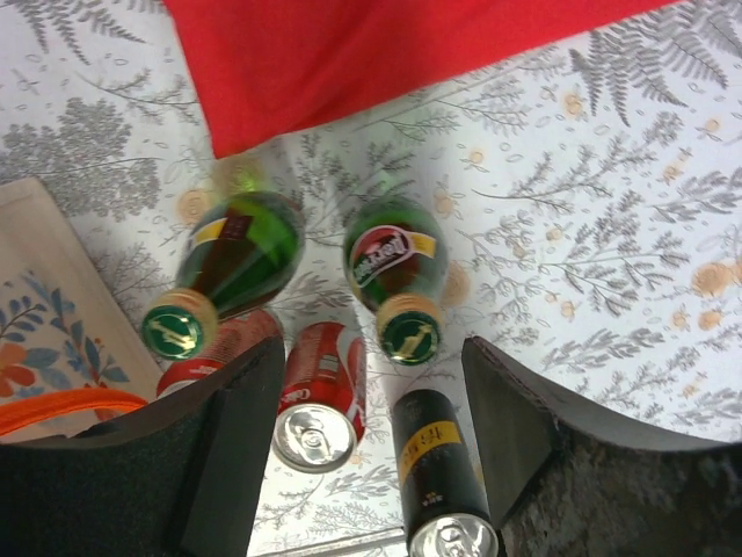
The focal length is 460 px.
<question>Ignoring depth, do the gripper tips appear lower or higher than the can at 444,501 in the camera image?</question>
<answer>Higher</answer>
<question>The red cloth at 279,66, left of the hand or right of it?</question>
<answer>left</answer>
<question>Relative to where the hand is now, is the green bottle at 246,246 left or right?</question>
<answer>left</answer>
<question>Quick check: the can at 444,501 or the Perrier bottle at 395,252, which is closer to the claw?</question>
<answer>Perrier bottle</answer>
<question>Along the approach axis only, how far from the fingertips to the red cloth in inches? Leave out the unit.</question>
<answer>8.9</answer>
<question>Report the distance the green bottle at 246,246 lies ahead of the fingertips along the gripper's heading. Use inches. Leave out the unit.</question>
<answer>3.4</answer>
